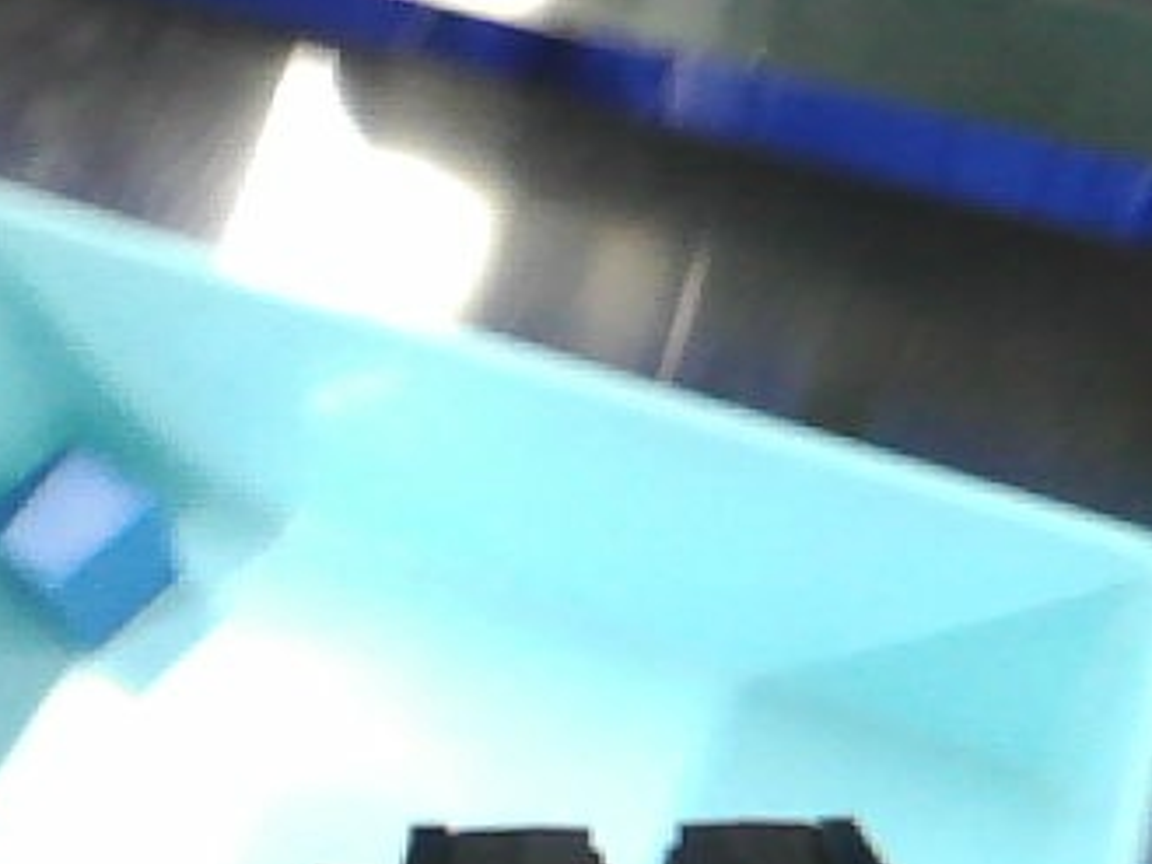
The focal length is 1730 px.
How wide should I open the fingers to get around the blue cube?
4.1 cm.
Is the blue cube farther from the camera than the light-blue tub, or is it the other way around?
The blue cube.
